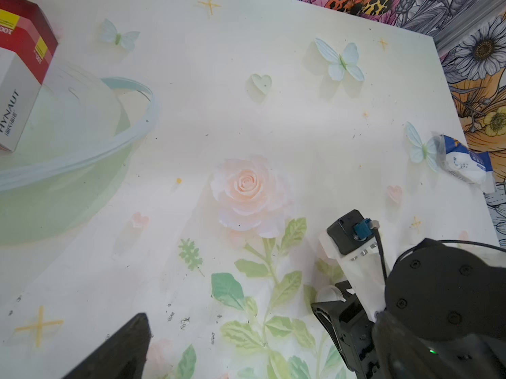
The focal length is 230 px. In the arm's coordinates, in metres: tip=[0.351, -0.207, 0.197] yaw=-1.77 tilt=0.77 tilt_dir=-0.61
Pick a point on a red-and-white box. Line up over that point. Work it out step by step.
Red-and-white box: pixel (0, 41)
Where the gripper would land: (206, 280)
Gap right in the picture ~ -0.197 m
Gap up in the picture ~ 0.203 m
Picture right, in the arm's axes = (cos(yaw), sin(yaw)) = (cos(-1.77), sin(-1.77)) = (-0.198, -0.980)
Picture up, in the arm's axes = (-sin(yaw), cos(yaw)) = (0.980, -0.198)
Move = gap right * picture right + gap up * picture up = -0.197 * (-0.198, -0.980) + 0.203 * (0.980, -0.198) = (0.238, 0.153) m
New position = tip + move = (0.351, -0.207) + (0.238, 0.153) = (0.589, -0.054) m
Distance to move = sqrt(0.238**2 + 0.153**2) = 0.283 m
Lined up before the move (within 0.02 m)? 0.283 >= 0.02, so no
